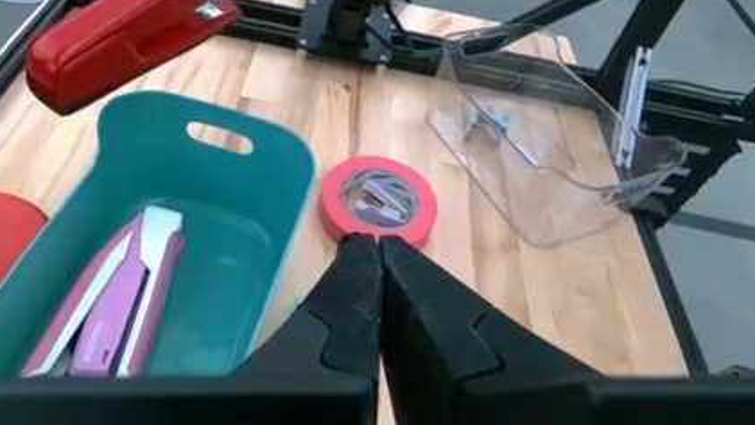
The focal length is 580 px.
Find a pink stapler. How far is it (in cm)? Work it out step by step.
Pixel: (94, 345)
Edge pixels: (77, 280), (155, 328)
Span in the image = √((155 − 77)² + (328 − 280)²) = 92 px
Real span ≈ 7.2 cm
Distance from the camera = focal length × real span ÷ span in the image = 580 × 7.2 ÷ 92 = 45.4 cm
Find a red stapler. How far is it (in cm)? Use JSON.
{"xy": [156, 17], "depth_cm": 41.2}
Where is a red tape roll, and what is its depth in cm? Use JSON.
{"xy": [355, 178], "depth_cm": 60.1}
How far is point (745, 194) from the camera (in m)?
2.14
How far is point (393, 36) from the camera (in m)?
0.81
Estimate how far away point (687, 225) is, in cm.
196.7
